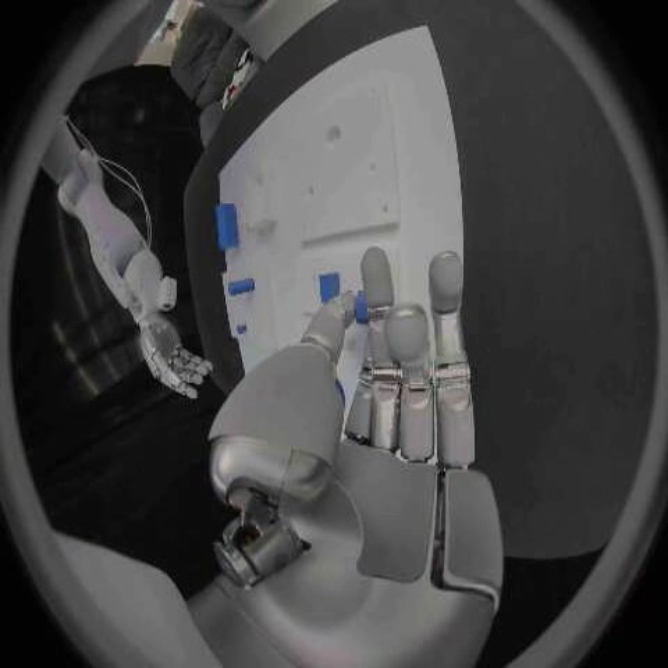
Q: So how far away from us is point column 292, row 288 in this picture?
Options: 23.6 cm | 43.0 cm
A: 23.6 cm
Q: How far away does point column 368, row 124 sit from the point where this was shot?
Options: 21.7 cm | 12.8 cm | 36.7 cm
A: 12.8 cm
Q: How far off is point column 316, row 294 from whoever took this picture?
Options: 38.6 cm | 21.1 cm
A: 21.1 cm
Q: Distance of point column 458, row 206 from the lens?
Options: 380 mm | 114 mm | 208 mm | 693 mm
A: 114 mm
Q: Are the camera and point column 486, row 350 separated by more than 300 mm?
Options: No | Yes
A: No
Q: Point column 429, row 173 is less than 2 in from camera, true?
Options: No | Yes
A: No
